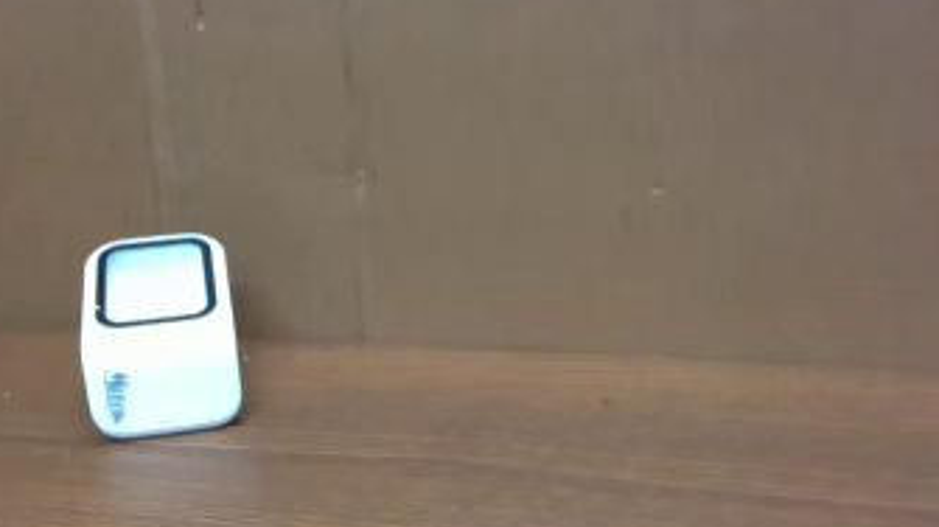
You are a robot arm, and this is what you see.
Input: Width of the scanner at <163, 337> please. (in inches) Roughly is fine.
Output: Roughly 4 in.
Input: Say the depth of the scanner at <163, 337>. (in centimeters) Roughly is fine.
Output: Maybe 53 cm.
